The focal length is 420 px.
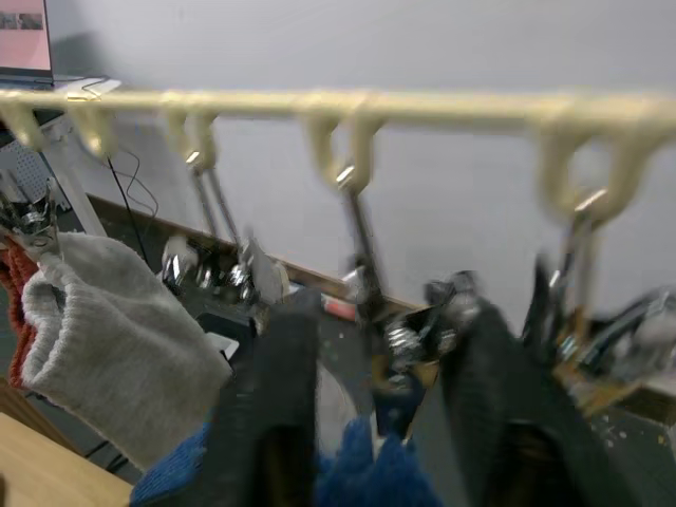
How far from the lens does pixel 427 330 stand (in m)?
0.086

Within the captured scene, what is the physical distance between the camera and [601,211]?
0.311 ft

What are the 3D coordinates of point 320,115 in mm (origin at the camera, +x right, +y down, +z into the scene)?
(-4, -33, 100)

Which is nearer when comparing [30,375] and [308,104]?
[308,104]

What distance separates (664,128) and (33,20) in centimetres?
136.6

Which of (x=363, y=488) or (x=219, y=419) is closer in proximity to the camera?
(x=219, y=419)

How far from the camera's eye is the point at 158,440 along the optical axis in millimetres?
180

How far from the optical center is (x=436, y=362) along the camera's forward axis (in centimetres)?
8.5

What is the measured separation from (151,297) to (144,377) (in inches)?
1.69

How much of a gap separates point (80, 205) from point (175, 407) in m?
1.107

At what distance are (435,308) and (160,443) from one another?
0.155 m

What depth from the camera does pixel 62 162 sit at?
3.300 ft

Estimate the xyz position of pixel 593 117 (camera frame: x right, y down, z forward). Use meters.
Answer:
(0.055, -0.029, 0.088)

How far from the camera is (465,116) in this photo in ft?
0.338

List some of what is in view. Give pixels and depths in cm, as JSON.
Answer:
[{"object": "metal clip", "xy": [396, 342], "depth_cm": 8.8}]

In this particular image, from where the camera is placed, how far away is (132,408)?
0.568 feet

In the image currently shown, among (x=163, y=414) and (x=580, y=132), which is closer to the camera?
(x=580, y=132)

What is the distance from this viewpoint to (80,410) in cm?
15.7
